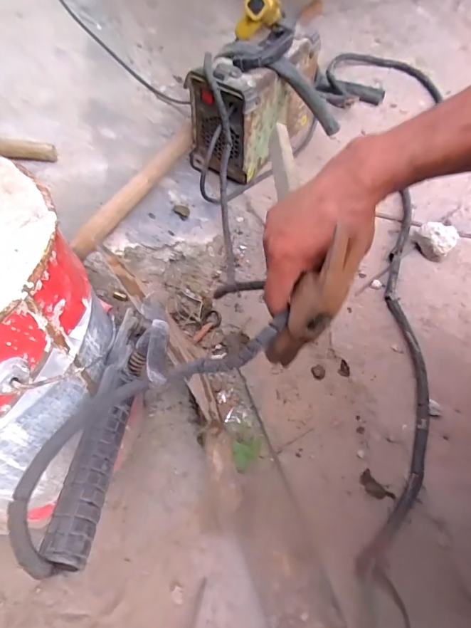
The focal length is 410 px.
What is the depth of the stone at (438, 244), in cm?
72.7
